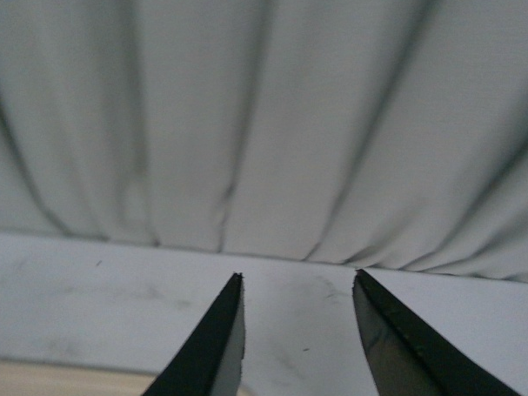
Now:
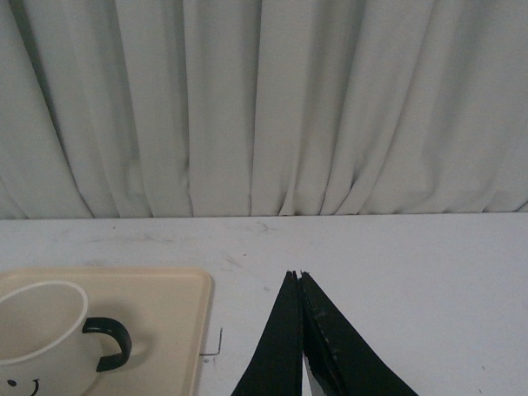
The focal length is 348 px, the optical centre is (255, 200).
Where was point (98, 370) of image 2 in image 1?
out of view
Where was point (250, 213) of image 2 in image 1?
[307, 258]
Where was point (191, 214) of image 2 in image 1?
[219, 250]
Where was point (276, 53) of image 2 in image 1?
[477, 30]
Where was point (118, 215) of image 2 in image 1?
[106, 238]
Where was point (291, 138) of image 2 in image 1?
[424, 183]
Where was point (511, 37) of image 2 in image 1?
out of view
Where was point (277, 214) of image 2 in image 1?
[345, 264]
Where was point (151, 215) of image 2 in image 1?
[158, 243]
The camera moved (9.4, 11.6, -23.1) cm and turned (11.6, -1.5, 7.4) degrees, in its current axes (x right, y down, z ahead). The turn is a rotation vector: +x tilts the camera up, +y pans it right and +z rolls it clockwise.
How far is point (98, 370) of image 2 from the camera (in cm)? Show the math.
In image 1: out of view, so can't triangulate
Depth by eye ≈ 33.9 cm
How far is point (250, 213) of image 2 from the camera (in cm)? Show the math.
In image 1: (307, 258)
Lens distortion: small
Without the rotation = (307, 258) rotated by (-11.6, 1.5, -7.4) degrees = (332, 326)
Shift in y = 326 − 213 = 113 px
Pixels from centre = 326 − 200 = 126 px
Depth = (focal length × move down − pixels from centre × move ahead) / shift = (348 × 11.6 − 126 × (-23.1)) / 113 = (4036.8 − (-2910.6)) / 113 = 6947.4 / 113 = 61.5 cm
